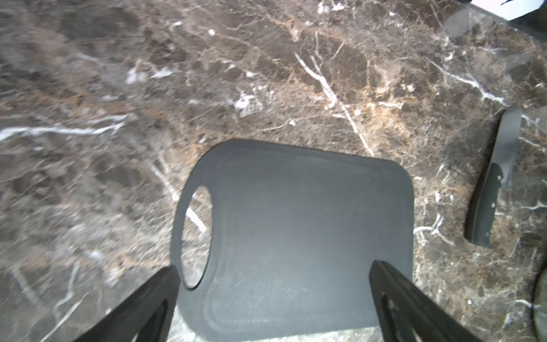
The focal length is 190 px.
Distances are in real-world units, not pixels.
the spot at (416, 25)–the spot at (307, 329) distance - 445 millimeters
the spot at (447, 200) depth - 302 millimeters
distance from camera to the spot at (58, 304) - 173 millimeters
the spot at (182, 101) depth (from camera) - 211 millimeters
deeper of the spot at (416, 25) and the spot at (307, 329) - The spot at (416, 25)
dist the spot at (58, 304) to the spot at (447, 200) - 494 millimeters
